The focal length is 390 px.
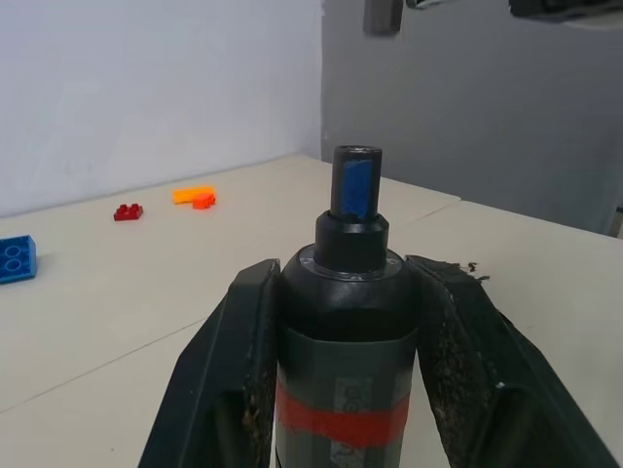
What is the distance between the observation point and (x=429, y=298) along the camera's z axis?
3.20 inches

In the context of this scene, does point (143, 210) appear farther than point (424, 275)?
Yes

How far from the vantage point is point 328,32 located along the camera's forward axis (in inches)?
31.33

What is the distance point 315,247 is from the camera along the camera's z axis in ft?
0.28

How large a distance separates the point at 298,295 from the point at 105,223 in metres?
0.52

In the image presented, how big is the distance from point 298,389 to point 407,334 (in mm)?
26

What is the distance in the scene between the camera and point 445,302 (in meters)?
0.07

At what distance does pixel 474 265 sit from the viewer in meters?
0.40

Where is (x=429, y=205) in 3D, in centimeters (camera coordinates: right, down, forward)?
(17.8, -4.7, 57.7)

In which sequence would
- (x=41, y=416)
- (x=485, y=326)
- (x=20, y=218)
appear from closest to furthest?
(x=485, y=326), (x=41, y=416), (x=20, y=218)

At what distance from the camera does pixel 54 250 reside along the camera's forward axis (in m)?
0.44

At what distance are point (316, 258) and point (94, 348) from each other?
0.899 ft

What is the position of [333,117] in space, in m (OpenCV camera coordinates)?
(0.049, -0.262, 0.849)

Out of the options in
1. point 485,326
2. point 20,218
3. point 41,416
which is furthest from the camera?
point 20,218

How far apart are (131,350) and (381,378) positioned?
26.1 centimetres

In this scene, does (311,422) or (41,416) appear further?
(41,416)

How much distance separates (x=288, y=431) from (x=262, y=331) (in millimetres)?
36

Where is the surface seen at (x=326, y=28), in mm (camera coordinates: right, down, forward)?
(32, -433, 797)

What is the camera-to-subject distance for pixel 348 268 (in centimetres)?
8.0

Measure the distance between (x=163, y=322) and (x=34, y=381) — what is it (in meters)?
0.09

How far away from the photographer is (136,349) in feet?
0.94

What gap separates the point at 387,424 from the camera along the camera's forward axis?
8.4 cm

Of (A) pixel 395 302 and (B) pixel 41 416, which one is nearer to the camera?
(A) pixel 395 302
